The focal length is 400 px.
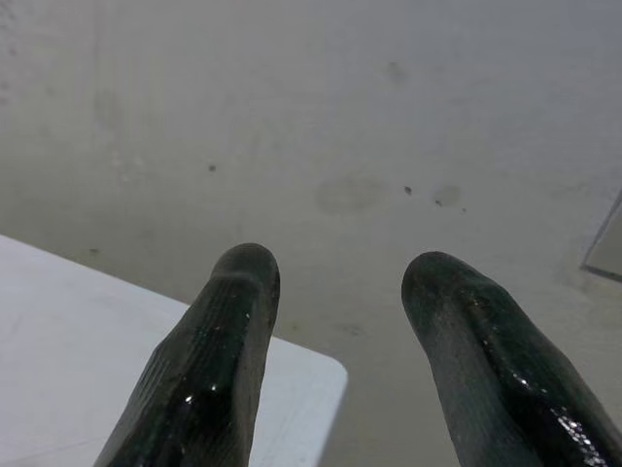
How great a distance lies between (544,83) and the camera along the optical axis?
352 mm

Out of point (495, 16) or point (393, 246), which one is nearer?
point (495, 16)

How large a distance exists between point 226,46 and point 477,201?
0.316 metres

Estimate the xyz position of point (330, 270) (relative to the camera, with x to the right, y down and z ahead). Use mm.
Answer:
(20, 46, 471)

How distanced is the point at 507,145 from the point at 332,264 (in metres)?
0.222

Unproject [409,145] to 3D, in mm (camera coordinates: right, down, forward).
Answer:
(97, -88, 404)

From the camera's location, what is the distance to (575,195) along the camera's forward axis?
370 mm

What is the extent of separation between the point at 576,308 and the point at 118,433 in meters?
0.450

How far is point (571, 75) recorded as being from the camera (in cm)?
34.4

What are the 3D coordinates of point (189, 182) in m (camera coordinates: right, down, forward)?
(-0.157, -0.063, 0.497)

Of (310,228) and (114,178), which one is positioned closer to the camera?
(310,228)

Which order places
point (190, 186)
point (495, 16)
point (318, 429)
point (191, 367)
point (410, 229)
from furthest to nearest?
point (190, 186) > point (410, 229) > point (495, 16) > point (318, 429) > point (191, 367)

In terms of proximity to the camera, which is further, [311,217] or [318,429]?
[311,217]

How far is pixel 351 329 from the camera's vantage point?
19.08 inches

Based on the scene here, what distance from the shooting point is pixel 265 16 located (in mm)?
414

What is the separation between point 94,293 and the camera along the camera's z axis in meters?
0.406

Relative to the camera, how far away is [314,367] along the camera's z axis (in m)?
0.364

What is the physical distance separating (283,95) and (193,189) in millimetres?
164

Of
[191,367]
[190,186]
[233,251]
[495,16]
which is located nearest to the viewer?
[191,367]

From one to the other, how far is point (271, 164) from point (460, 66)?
219 mm

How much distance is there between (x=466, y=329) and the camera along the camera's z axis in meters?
0.069

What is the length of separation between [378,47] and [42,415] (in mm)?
410

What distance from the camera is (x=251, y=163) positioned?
464 millimetres
